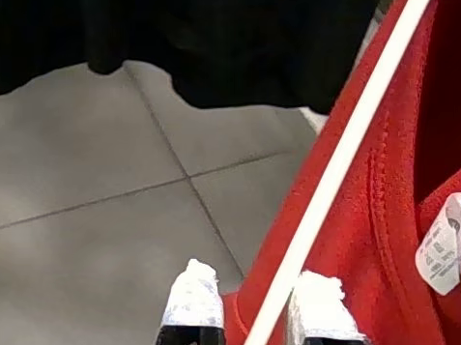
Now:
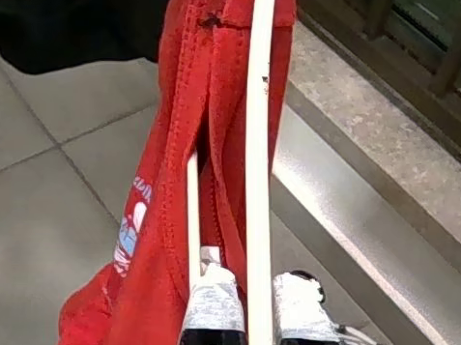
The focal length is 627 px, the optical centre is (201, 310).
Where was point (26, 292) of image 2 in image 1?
[137, 308]
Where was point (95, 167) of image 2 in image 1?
[218, 203]
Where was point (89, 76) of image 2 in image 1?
[225, 119]
